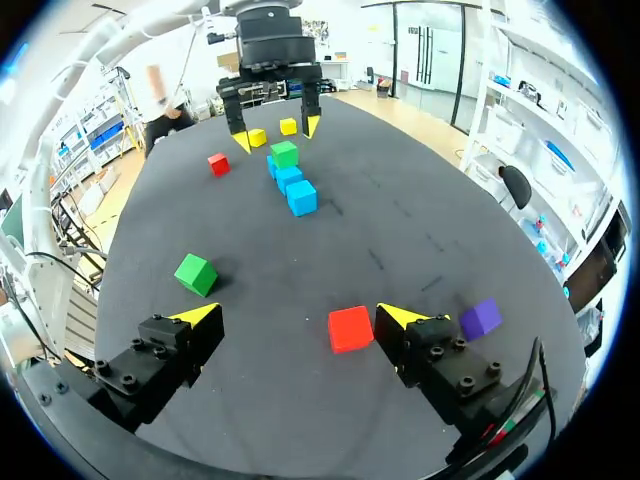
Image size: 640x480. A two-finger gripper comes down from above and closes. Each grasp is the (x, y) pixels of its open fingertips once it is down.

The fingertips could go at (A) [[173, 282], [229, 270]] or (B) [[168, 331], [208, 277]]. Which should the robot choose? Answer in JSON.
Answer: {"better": "A", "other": "finger_hits_object"}

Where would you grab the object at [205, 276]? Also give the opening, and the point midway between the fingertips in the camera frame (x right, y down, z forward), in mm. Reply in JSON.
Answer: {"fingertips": [[180, 306], [218, 253]], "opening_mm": 76, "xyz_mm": [-117, 50, 206]}

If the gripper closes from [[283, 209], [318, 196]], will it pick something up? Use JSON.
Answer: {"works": true}

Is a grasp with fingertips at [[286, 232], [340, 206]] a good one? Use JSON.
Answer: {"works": false, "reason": "misses"}

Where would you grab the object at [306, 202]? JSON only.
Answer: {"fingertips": [[282, 209], [320, 197]]}

